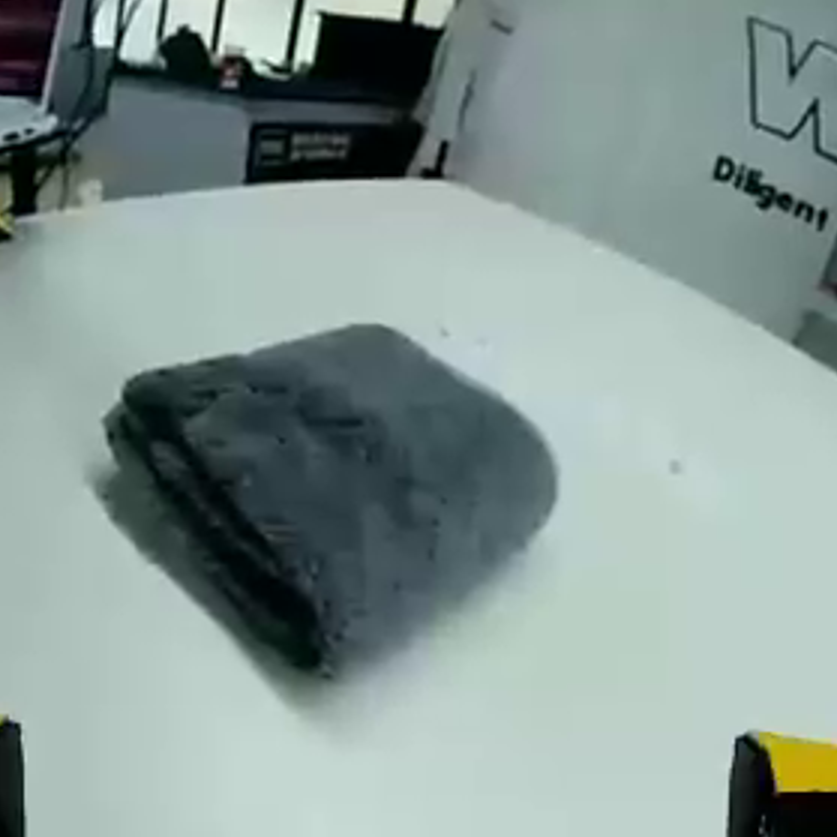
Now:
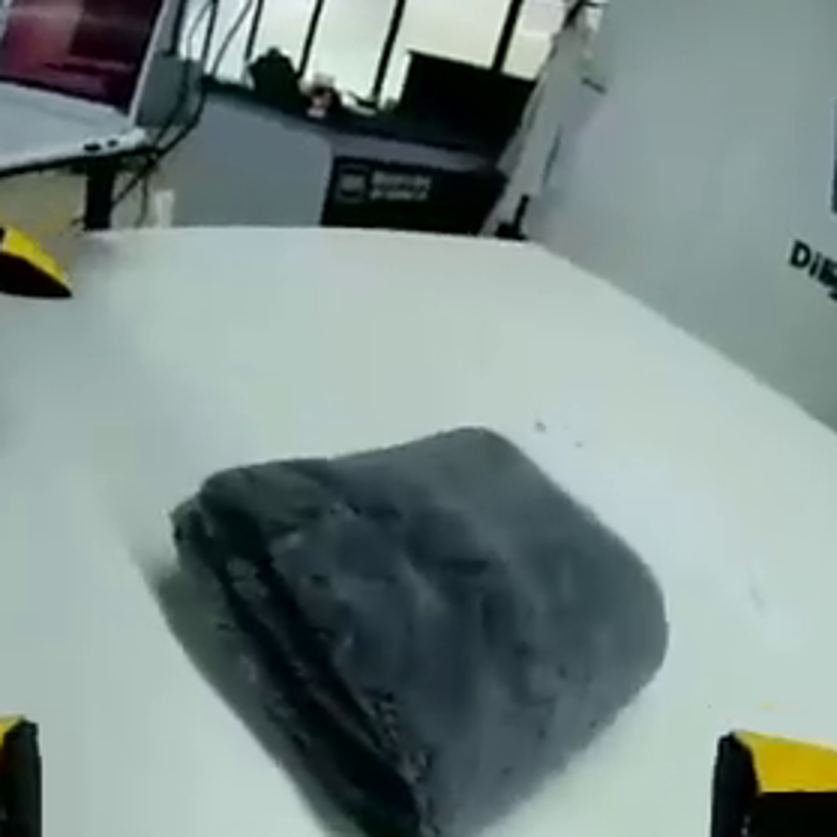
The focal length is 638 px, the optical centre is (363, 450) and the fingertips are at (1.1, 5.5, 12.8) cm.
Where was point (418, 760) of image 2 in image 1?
[311, 569]
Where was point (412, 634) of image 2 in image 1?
[302, 476]
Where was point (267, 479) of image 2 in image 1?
[177, 372]
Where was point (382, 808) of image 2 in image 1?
[298, 633]
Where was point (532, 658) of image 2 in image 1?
[412, 487]
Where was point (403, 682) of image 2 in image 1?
[294, 510]
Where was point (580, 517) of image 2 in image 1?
[460, 383]
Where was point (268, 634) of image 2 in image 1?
[188, 500]
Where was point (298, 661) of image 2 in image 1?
[213, 516]
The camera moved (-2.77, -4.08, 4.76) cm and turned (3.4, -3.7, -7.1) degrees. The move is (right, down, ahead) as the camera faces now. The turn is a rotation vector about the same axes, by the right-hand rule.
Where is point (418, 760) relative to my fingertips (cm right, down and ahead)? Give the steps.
Match in image 1: (311, 569)
Lens distortion: too large to triangulate
Depth ~ 18.5 cm
Right of the camera ~ 1.7 cm
Down from the camera ~ 9.8 cm
From the fingertips = (right, down, depth) - fingertips = (1.7, 9.8, 18.5) - (1.1, 5.5, 12.8) = (0.6, 4.3, 5.7) cm
Between the fingers? no
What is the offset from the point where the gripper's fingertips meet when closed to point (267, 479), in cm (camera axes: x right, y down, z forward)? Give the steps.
Match in image 1: (177, 372)
Lens distortion: small
Corrected for the turn = (177, 372) rotated by (-3.4, 3.7, 7.1) degrees = (230, 392)
Shift in y = 392 - 479 = -87 px
Pixels from centre = 392 - 450 = -58 px
Depth = (focal length * move down - pixels from centre * move ahead) / shift = (638 * (-4.08) - (-58) * 4.76) / (-87) = (-2603.04 - (-276.08)) / (-87) = -2326.96 / (-87) = 26.7 cm
Right of the camera = (x - centre x) * depth / focal length = (267 - 363) * 26.7 / 638 = -4.0 cm
Down from the camera = (y - centre y) * depth / focal length = (479 - 450) * 26.7 / 638 = 1.2 cm
From the fingertips = (right, down, depth) - fingertips = (-4.0, 1.2, 26.7) - (1.1, 5.5, 12.8) = (-5.1, -4.3, 13.9) cm
Between the fingers? no
